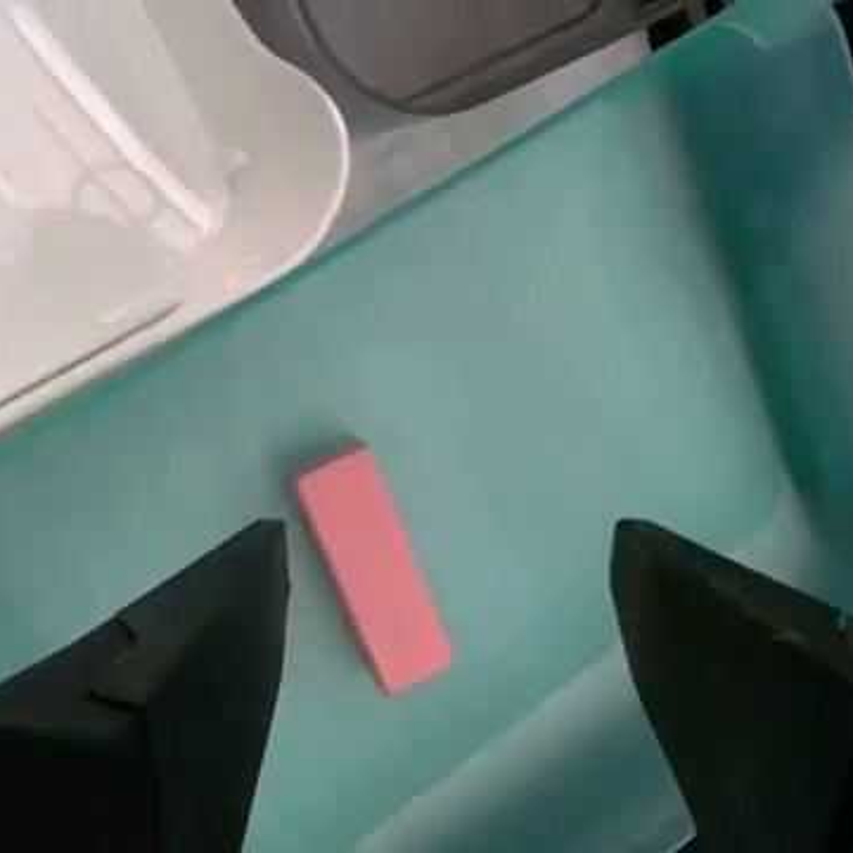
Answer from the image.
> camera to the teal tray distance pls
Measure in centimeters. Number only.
25.7
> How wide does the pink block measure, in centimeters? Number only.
2.4
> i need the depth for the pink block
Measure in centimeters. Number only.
22.7
